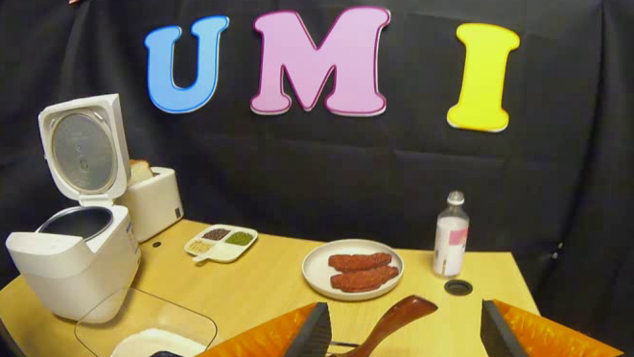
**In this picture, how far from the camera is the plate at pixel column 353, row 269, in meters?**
0.580 m

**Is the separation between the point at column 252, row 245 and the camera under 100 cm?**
yes

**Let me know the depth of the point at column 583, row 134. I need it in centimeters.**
56.2 cm

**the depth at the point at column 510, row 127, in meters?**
0.619 m

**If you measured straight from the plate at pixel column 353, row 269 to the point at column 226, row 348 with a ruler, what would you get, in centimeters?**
50.7 cm

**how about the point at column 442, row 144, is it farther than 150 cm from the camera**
no

